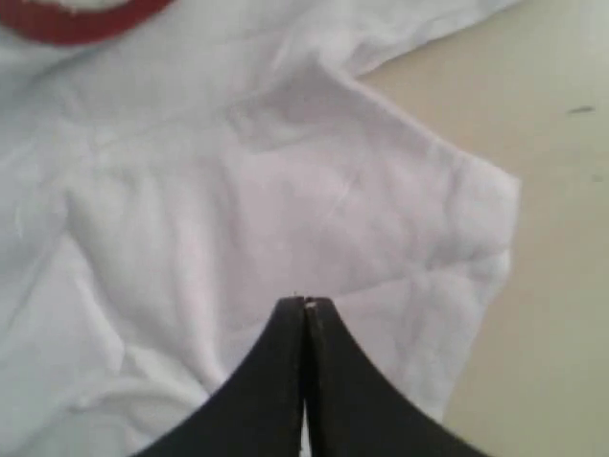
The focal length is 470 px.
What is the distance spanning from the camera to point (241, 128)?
0.19 m

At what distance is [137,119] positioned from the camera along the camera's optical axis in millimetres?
180

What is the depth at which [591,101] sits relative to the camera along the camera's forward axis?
21.9 cm

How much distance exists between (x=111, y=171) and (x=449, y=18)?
0.15m

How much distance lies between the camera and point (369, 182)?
0.657ft

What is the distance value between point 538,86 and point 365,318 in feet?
0.43

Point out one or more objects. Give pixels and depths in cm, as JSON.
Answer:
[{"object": "red logo", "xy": [74, 17], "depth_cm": 17.4}]

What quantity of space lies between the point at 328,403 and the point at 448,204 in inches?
5.99

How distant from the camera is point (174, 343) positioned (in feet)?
0.62

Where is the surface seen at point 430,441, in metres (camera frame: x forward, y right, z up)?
(0.063, 0.016, -0.027)

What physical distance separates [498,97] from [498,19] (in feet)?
0.11

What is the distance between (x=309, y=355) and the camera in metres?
0.10

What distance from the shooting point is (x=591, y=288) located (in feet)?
0.74

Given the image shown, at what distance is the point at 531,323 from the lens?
220 millimetres

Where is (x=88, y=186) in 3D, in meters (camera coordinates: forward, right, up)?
(0.180, -0.082, 0.016)
